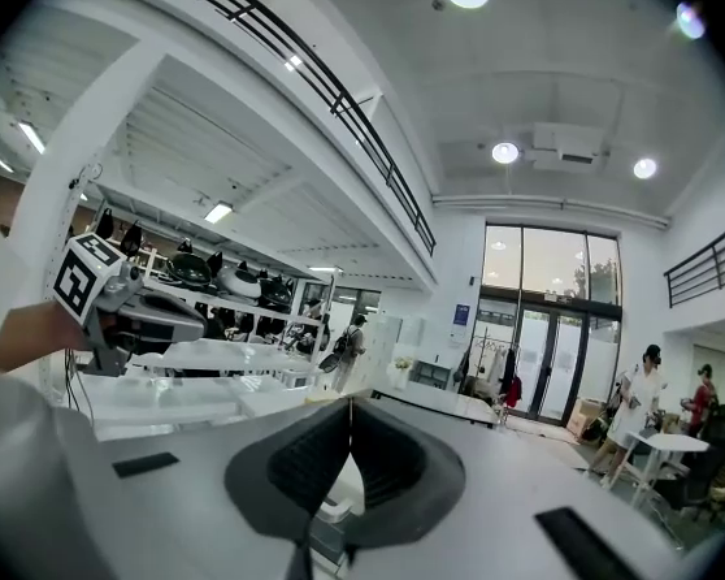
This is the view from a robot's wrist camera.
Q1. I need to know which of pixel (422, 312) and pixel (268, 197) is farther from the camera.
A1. Pixel (422, 312).

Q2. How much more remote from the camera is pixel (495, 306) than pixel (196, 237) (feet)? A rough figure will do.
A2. 8 feet.

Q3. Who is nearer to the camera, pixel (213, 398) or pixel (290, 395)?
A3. Pixel (290, 395).

